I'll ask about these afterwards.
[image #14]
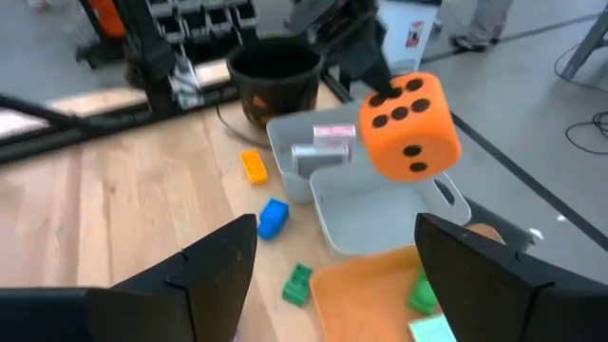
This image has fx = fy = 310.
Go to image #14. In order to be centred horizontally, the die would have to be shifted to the left.
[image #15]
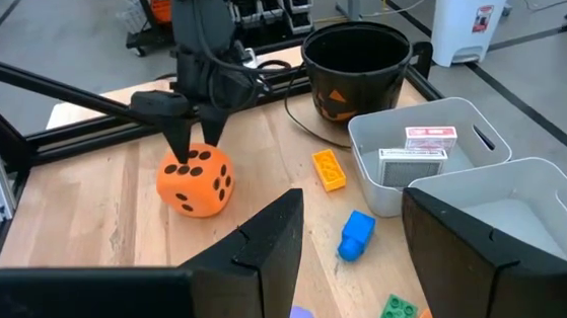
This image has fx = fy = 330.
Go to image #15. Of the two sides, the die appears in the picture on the left.
